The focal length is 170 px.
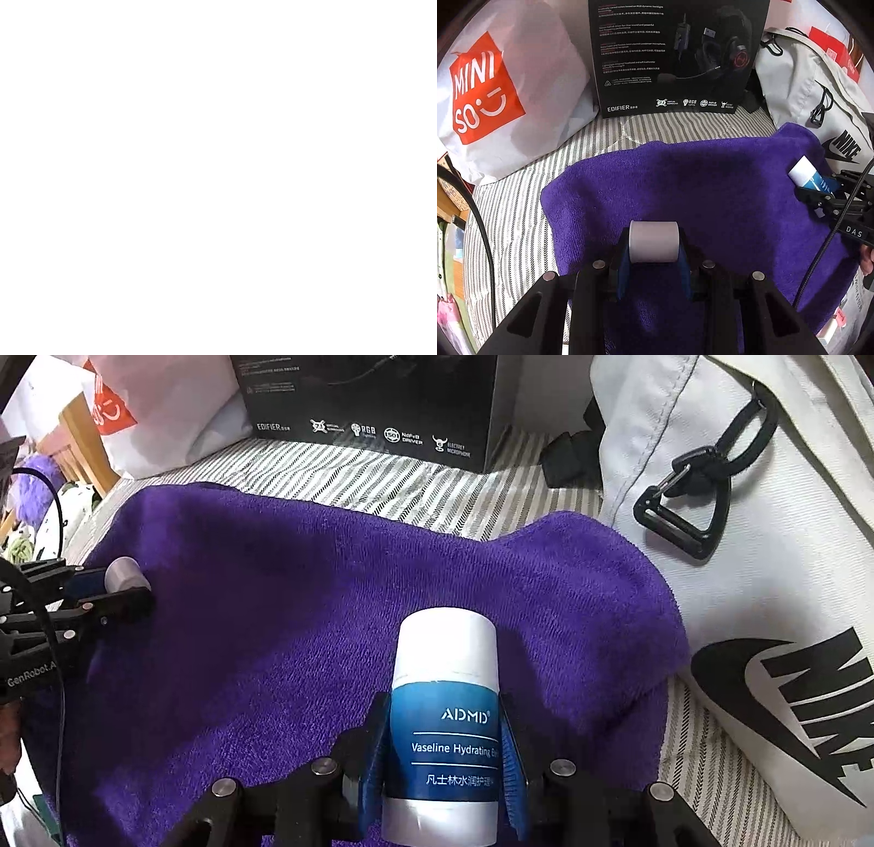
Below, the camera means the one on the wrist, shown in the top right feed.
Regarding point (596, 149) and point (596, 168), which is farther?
point (596, 149)

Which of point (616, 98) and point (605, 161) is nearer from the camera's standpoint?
point (605, 161)

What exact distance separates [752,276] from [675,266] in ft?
0.209

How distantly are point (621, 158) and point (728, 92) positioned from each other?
0.191m

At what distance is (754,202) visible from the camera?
0.144 m

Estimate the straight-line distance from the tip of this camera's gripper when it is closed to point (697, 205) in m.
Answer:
0.045

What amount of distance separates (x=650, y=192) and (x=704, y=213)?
50mm

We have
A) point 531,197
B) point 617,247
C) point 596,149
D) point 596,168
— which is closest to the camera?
point 617,247

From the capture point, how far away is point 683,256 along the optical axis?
0.087m

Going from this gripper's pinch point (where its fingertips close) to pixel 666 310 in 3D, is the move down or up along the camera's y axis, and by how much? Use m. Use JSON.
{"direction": "down", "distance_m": 0.052}

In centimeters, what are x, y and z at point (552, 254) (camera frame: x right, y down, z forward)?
(-8.7, 5.6, 11.9)

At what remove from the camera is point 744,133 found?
0.692 ft

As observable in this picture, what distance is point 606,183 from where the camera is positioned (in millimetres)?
125

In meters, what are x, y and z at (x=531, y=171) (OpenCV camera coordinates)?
(-0.147, -0.022, 0.163)

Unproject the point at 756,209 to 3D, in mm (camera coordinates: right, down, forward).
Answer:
(101, 20, 140)

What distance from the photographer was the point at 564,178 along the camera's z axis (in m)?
0.114

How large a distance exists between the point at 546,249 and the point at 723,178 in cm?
17.8

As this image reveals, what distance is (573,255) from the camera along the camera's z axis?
0.290ft

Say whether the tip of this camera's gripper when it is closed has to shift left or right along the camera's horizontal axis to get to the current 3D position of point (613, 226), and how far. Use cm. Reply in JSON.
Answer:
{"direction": "left", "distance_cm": 3.0}

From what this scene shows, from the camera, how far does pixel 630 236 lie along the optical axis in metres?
0.098

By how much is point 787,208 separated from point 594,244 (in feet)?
0.637

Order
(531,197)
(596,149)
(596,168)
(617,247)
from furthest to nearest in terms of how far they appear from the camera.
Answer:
(596,149) → (531,197) → (596,168) → (617,247)

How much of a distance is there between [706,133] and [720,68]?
0.306 feet

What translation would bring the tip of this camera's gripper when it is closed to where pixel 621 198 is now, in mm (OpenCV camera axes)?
(-24, -28, 0)

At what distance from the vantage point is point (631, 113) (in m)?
0.209

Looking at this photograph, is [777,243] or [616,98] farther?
[616,98]

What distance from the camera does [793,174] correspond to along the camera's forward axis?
5.97 inches
